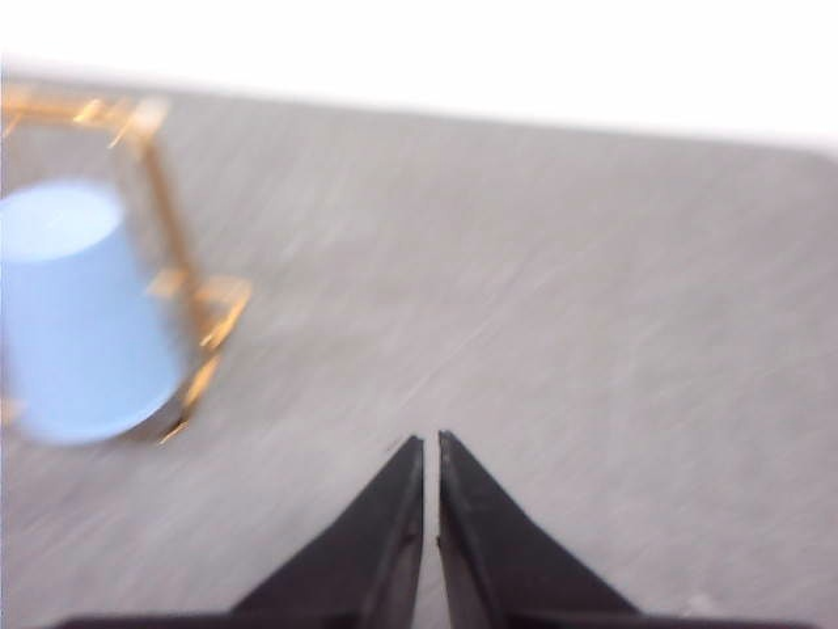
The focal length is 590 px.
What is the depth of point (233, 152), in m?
0.602
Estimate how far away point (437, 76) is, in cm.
66.1
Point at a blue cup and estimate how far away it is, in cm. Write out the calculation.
Location: (94, 359)
Opposite edges: (17, 191), (119, 433)
Size in pixels = √((119 - 17)² + (433 - 191)²) = 263 px
Physical size ≈ 12.7 cm
Distance from the camera = focal length × physical size / size in pixels = 590 × 12.7 / 263 = 28.5 cm
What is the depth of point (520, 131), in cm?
66.7
